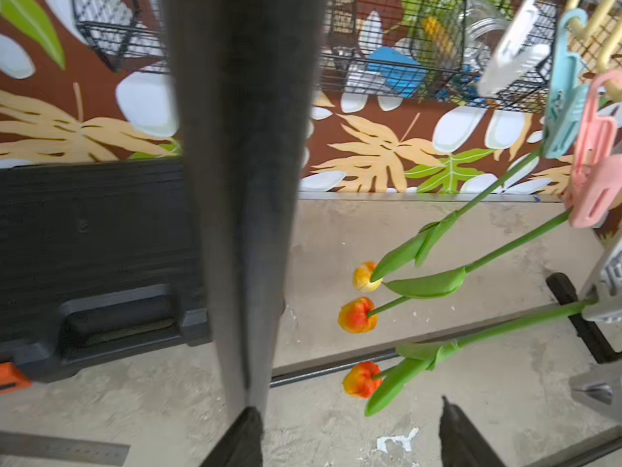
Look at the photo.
The remaining forward travel before the fingers are even with the black case located at [64, 284] is 25.4 cm.
The axial distance from the jaws to the pale grey plastic clothespin located at [614, 284] is 5.3 cm.
The lateral and vertical move bringing the gripper in line with the pale grey plastic clothespin located at [614, 284] is 10.7 cm right and 0.8 cm up.
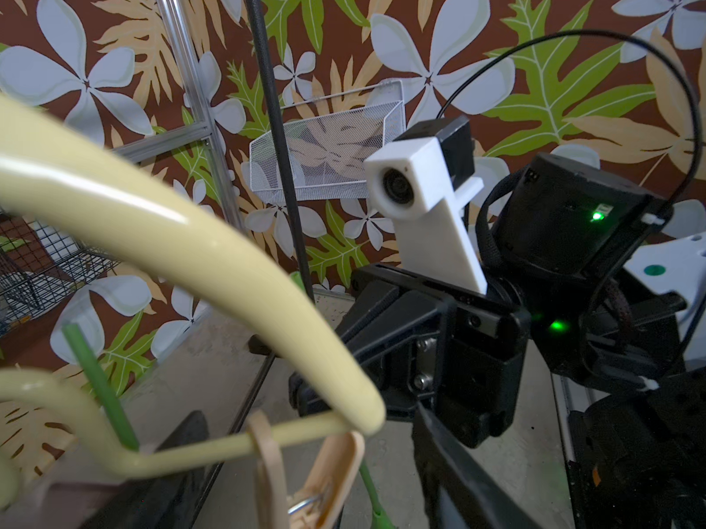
The lateral and vertical move bringing the gripper in line with the tan clothespin located at [311, 509] is 0.1 cm left and 2.8 cm down.
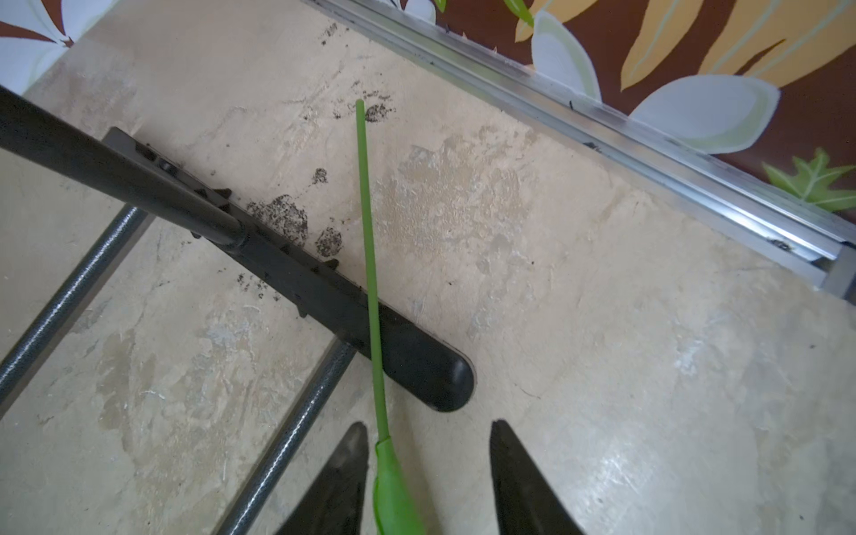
The lateral and vertical move bringing the gripper in line with the stem located at [361, 104] is 5.1 cm left and 8.9 cm up.
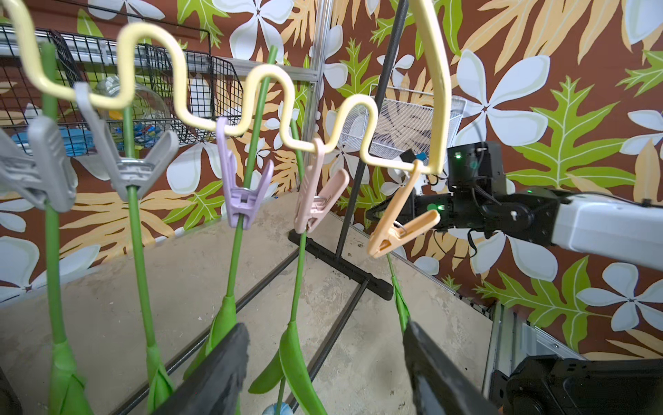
The lateral and vertical move bringing the gripper in line with the pink clothespin located at [321, 206] is 0.6 cm left and 1.2 cm up.
